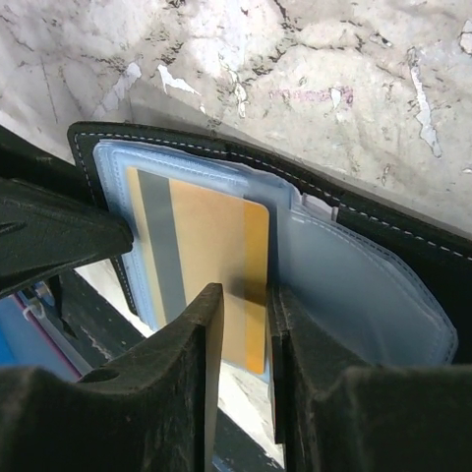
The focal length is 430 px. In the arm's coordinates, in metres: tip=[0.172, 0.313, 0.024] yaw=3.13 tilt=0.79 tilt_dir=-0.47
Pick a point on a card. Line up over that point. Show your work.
Card: at (200, 226)
Going straight down, the gripper lands at: (246, 291)
Offset right in the image ≈ -0.016 m
Offset up in the image ≈ 0.022 m
Image right, in the arm's axes = (cos(yaw), sin(yaw)) = (cos(3.13), sin(3.13)) = (-1.000, 0.012)
Image up, in the arm's axes = (-sin(yaw), cos(yaw)) = (-0.012, -1.000)
Move = offset right × image right + offset up × image up = -0.016 × (-1.000, 0.012) + 0.022 × (-0.012, -1.000) = (0.016, -0.022) m
New position = tip + move = (0.172, 0.313) + (0.016, -0.022) = (0.188, 0.291) m
Distance to move = √(0.016² + (-0.022)²) = 0.027 m
Already lined up (within 0.02 m)? 0.027 ≥ 0.02, so no
